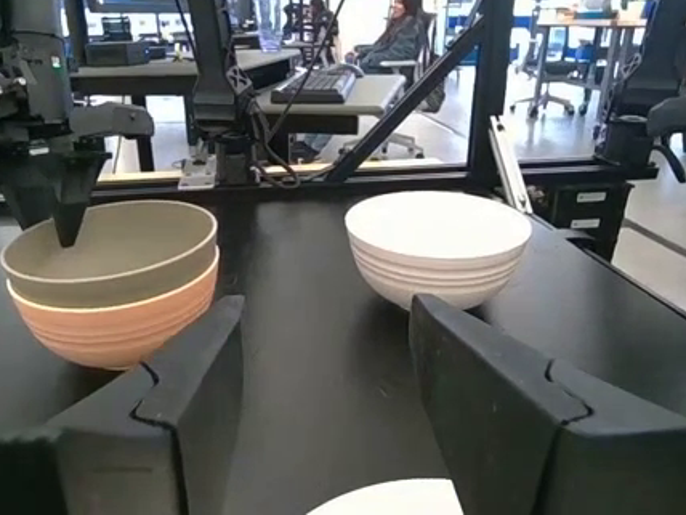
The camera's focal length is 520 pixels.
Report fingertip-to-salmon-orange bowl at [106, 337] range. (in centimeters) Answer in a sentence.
The straight-line distance between the gripper tips and the salmon-orange bowl at [106, 337] is 25.8 cm.
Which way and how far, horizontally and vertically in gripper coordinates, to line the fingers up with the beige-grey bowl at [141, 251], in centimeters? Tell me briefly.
You'd move 13.3 cm to the left and 11.3 cm down.
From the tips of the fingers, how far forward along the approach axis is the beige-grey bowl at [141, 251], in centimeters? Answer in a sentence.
The forward offset of the beige-grey bowl at [141, 251] from the gripper's fingertips along the gripper's axis is 31.6 cm.
